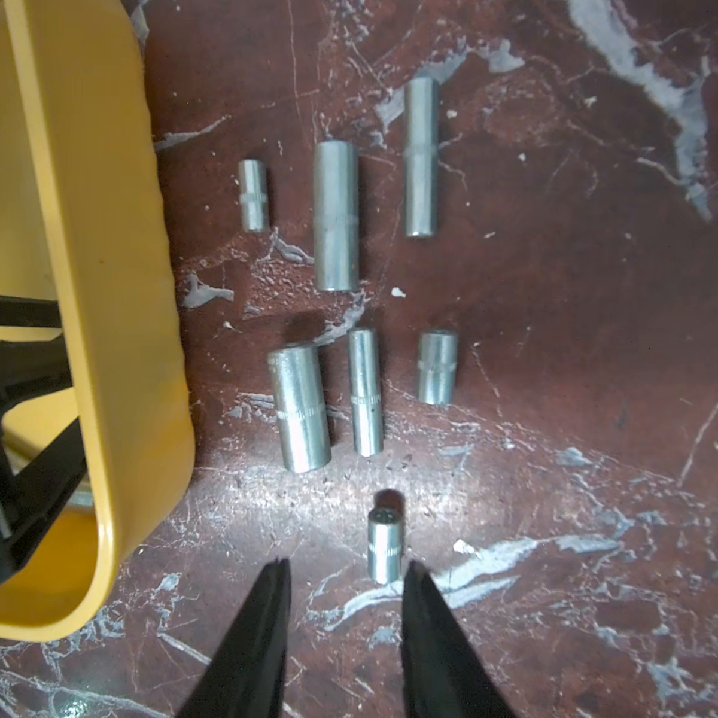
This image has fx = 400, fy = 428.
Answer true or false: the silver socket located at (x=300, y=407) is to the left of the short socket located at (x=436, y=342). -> True.
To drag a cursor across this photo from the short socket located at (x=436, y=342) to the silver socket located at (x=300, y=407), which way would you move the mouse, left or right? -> Left.
